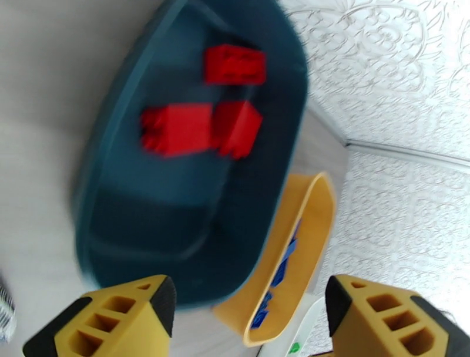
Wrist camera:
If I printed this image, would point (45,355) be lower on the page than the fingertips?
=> yes
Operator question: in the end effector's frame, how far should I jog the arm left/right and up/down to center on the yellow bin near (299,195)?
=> right 66 mm and down 64 mm
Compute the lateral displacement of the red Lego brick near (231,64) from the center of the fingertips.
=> left 10 mm
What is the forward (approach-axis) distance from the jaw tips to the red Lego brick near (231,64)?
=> 163 mm
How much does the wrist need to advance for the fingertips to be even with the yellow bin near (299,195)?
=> 180 mm
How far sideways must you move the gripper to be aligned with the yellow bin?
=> right 66 mm
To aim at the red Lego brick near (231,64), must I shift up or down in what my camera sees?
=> up
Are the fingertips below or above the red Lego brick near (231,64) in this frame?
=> below
